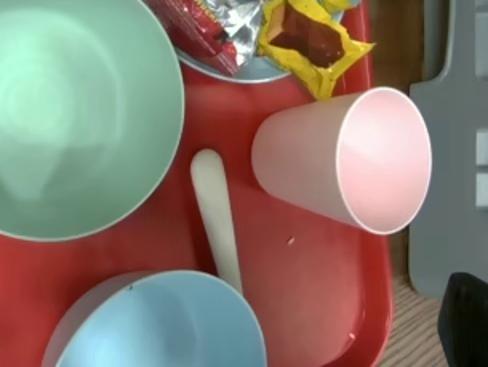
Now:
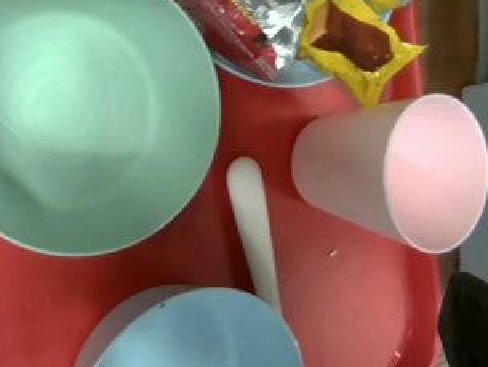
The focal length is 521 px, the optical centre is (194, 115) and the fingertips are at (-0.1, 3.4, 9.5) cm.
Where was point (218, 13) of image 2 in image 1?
[182, 12]
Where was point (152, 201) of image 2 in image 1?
[120, 190]
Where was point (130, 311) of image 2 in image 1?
[99, 295]
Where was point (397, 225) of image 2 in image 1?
[350, 209]
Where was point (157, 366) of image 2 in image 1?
[126, 349]
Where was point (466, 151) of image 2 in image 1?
[410, 140]
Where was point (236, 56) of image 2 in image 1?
[198, 53]
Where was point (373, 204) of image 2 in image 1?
[327, 192]
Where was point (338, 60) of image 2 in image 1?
[294, 57]
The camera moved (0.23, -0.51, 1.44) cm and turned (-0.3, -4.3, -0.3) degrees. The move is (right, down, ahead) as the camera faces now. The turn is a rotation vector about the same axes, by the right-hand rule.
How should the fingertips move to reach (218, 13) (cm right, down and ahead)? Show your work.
Same point in image 1: (182, 12)
Lens distortion: small
Without the rotation = (182, 12) rotated by (0.3, 4.3, 0.3) degrees = (222, 9)
Disparity in x = 222 − 218 = 4 px, too small to triangulate
Depth by eye ≈ 24.2 cm
Right of the camera = (x − centre x) × depth ÷ focal length = (218 − 194) × 24.2 ÷ 521 = 1.1 cm
Down from the camera = (y − centre y) × depth ÷ focal length = (13 − 115) × 24.2 ÷ 521 = -4.7 cm
From the fingertips = (right, down, depth) − fingertips = (1.1, -4.7, 24.2) − (-0.1, 3.4, 9.5) = (1.2, -8.1, 14.7) cm
Between the fingers? no
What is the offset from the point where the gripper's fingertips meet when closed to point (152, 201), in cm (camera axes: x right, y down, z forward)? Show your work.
Same point in image 1: (120, 190)
Lens distortion: small
Without the rotation = (120, 190) rotated by (0.3, 4.3, 0.3) degrees = (159, 186)
Disparity in y = 186 − 201 = -15 px
Pixels from centre = 186 − 115 = 71 px
Depth = (focal length × move down − pixels from centre × move ahead) ÷ disparity = (521 × (-0.51) − 71 × 1.44) ÷ (-15) = (-265.71 − 102.24) ÷ (-15) = -367.95 ÷ (-15) = 24.5 cm
Right of the camera = (x − centre x) × depth ÷ focal length = (152 − 194) × 24.5 ÷ 521 = -2.0 cm
Down from the camera = (y − centre y) × depth ÷ focal length = (201 − 115) × 24.5 ÷ 521 = 4.0 cm
From the fingertips = (right, down, depth) − fingertips = (-2.0, 4.0, 24.5) − (-0.1, 3.4, 9.5) = (-1.9, 0.6, 15.0) cm
Between the fingers? no
